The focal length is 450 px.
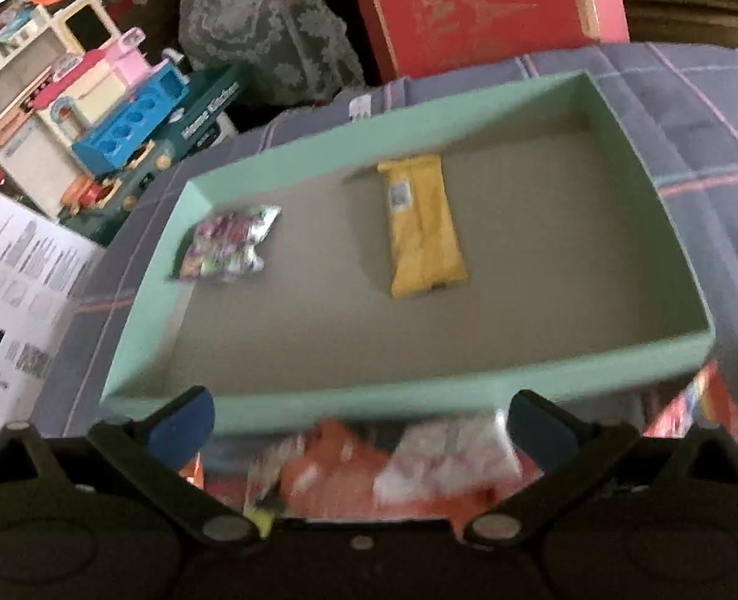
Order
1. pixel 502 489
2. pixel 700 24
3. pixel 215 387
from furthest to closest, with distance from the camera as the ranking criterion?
pixel 700 24
pixel 215 387
pixel 502 489

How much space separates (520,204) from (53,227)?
0.697 meters

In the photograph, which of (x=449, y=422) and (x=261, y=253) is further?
(x=261, y=253)

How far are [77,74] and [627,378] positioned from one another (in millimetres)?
1028

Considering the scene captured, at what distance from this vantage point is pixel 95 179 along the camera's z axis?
799 mm

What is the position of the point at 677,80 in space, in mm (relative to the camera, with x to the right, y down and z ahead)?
(303, -210, 335)

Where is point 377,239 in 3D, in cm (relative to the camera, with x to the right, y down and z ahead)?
(0.7, -4.6, 35.0)

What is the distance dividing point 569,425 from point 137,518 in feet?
0.276

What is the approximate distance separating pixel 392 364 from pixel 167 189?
1.461ft

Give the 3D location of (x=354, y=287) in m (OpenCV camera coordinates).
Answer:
(-0.011, -0.009, 0.333)

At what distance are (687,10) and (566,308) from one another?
52.2 centimetres

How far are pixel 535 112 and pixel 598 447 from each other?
32.8cm

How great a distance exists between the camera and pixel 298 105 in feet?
3.407

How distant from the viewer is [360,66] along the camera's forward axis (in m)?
0.855

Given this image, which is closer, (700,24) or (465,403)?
(465,403)

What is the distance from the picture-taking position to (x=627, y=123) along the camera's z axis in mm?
326

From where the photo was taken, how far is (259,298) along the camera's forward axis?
0.363 meters

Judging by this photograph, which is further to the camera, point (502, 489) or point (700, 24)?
point (700, 24)

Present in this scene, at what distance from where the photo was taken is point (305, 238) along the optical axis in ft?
1.254

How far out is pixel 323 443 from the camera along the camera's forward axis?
0.255 metres

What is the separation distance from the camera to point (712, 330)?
16.5 cm

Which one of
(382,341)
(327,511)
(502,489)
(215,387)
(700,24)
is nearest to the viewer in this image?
(502,489)

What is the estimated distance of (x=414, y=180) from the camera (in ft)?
1.147
